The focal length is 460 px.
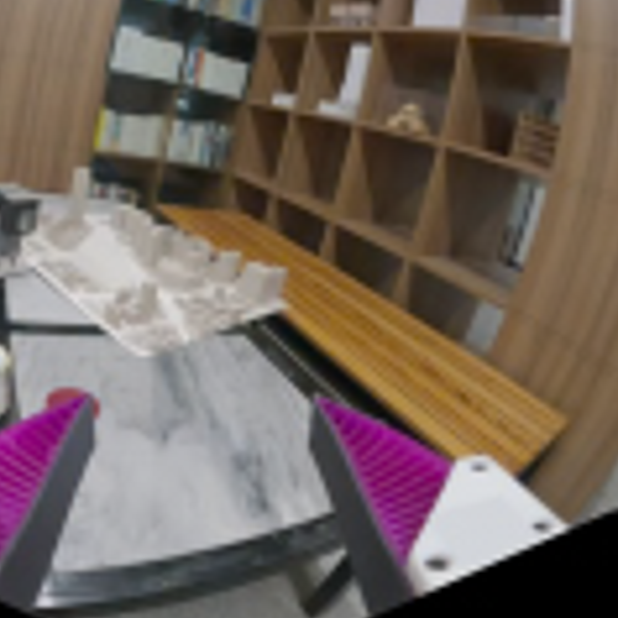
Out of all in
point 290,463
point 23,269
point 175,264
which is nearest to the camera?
point 290,463

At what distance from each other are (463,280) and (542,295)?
0.383 metres

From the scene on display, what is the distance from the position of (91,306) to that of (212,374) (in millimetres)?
335

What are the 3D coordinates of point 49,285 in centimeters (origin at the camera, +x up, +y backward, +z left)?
(4.1, -97.3, 61.4)

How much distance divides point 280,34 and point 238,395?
248.9 centimetres

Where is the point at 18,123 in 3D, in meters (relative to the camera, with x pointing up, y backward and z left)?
(0.986, -1.976, 1.559)

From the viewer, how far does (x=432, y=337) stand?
1.674m

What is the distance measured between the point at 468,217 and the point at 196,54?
188.3 cm

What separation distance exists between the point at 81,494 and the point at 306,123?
2443 millimetres

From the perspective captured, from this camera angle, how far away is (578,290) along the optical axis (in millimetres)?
1347

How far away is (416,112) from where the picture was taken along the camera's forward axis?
6.266 feet

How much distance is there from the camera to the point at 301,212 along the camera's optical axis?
2.819m

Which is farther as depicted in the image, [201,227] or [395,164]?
[395,164]

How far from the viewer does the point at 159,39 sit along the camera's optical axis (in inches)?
89.42

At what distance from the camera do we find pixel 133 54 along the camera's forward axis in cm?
221.8

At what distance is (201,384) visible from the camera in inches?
33.17

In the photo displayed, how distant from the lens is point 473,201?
2.094 m

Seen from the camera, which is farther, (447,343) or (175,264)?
(447,343)

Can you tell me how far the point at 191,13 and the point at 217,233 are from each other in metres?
1.584

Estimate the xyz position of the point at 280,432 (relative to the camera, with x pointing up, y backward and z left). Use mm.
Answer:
(-218, -792, 43)

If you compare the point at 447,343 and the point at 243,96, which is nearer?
the point at 447,343

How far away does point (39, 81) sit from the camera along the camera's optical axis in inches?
76.41

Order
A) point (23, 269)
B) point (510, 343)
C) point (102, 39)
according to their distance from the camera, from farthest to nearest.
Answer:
1. point (102, 39)
2. point (510, 343)
3. point (23, 269)
